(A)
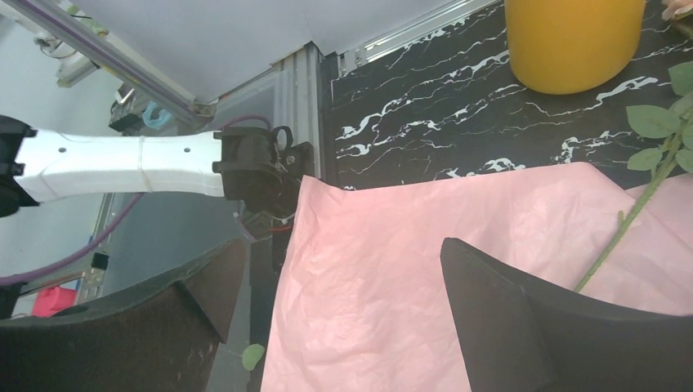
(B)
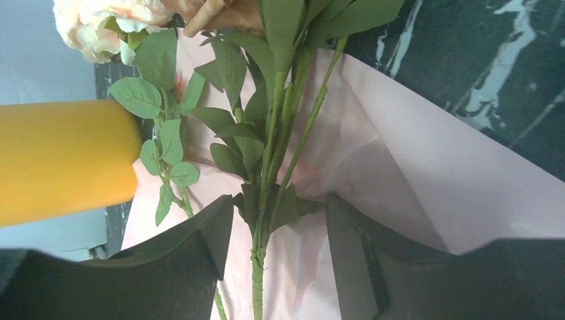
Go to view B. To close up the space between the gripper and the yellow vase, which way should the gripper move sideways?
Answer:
Left
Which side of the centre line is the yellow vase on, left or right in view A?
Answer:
Right
